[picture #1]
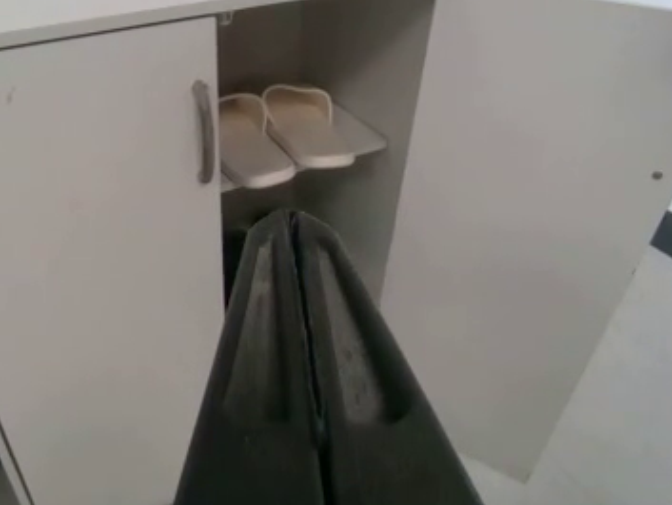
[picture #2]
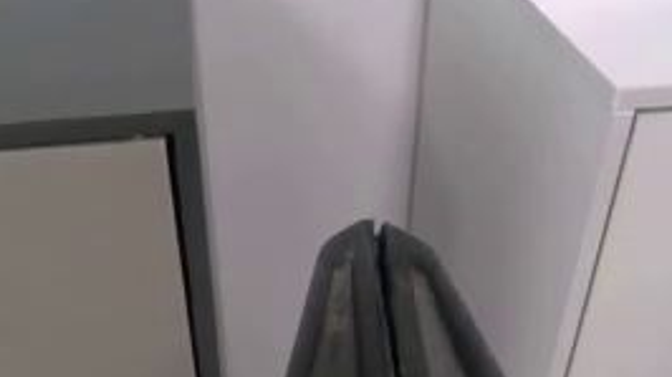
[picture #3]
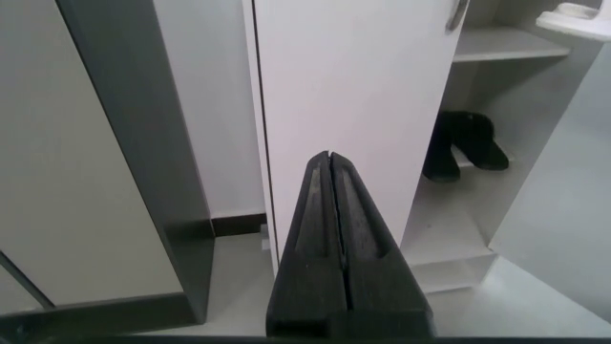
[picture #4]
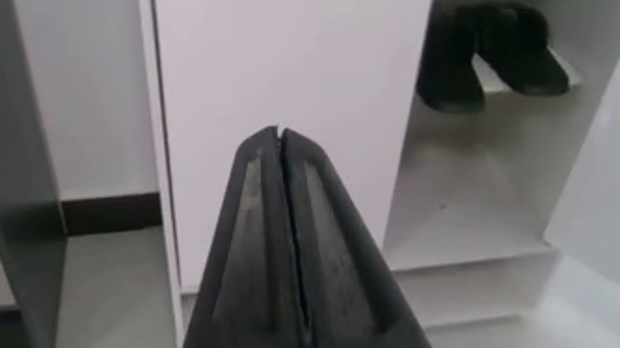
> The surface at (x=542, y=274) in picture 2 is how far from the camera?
roughly 410 mm
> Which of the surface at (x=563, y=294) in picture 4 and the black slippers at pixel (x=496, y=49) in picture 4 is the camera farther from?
the surface at (x=563, y=294) in picture 4
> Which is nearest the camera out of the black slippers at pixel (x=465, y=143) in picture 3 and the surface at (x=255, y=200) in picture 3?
the black slippers at pixel (x=465, y=143) in picture 3
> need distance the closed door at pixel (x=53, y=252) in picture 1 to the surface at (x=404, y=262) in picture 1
roughly 397 mm
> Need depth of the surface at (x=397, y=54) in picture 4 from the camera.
roughly 577 mm
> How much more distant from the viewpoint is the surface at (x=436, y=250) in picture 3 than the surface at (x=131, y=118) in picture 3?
roughly 283 mm
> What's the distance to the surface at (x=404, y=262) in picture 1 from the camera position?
roughly 739 mm
